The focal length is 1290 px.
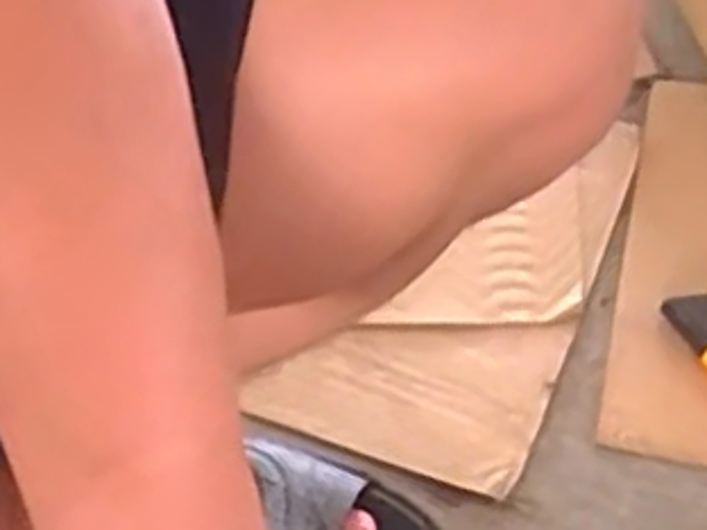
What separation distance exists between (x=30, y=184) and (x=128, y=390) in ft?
0.178

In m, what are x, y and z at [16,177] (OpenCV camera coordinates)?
(-0.080, -0.021, 0.308)

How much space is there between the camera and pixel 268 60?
36.1cm

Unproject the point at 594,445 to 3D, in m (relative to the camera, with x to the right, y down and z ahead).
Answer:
(0.130, 0.097, 0.703)

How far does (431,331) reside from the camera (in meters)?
0.746

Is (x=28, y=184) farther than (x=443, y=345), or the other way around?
(x=443, y=345)

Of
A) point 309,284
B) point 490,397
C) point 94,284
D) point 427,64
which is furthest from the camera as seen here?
point 490,397

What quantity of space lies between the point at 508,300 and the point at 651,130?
0.152m

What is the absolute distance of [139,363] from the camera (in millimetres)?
304

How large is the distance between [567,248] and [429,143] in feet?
1.364

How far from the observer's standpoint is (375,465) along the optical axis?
2.330 feet

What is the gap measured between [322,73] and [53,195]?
8.8cm

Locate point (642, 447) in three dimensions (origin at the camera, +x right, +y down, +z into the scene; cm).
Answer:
(15.5, 9.8, 70.1)

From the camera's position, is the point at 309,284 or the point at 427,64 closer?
the point at 427,64

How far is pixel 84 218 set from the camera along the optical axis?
1.011ft

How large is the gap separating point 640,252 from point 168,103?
0.475 m

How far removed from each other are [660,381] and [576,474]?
0.238 ft

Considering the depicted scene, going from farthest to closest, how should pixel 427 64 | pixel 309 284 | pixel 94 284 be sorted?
pixel 309 284 > pixel 427 64 > pixel 94 284

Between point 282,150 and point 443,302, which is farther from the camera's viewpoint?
point 443,302

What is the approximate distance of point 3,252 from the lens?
0.308 metres

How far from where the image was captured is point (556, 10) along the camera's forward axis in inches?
13.62

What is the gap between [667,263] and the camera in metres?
0.742

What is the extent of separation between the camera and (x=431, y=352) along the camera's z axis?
2.430ft
